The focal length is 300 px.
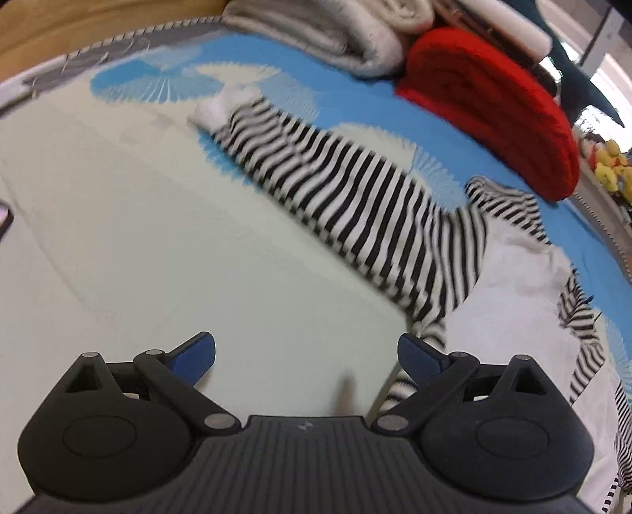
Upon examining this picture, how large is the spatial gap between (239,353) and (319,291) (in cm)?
8.6

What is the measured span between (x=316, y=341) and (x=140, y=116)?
35.7 centimetres

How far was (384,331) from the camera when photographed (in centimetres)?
24.4

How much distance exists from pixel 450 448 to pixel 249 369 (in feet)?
0.549

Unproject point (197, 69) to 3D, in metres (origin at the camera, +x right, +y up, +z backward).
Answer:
(-0.202, 0.355, -0.424)

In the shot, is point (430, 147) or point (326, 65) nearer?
point (430, 147)

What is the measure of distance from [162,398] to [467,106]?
2.608 ft

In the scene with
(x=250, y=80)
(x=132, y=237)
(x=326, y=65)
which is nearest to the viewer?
(x=132, y=237)

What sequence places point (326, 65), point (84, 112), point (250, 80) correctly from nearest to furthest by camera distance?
1. point (84, 112)
2. point (250, 80)
3. point (326, 65)

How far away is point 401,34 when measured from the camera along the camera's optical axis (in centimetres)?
55.3

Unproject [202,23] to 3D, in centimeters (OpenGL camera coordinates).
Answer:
(-31.4, 71.1, -60.9)

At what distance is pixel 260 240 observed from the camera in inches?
10.21

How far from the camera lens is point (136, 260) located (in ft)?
0.695

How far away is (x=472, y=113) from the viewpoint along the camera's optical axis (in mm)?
585

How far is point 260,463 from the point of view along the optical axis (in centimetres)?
4.7

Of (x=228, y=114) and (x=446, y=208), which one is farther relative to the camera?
(x=446, y=208)

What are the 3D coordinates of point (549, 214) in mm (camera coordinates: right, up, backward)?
(636, 132, -575)

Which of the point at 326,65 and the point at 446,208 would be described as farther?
the point at 326,65

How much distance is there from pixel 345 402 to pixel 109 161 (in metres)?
0.332

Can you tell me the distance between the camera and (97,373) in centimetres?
7.0

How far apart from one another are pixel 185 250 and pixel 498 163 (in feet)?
2.419

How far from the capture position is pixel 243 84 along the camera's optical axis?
1.400 feet

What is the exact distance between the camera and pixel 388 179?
0.315 metres
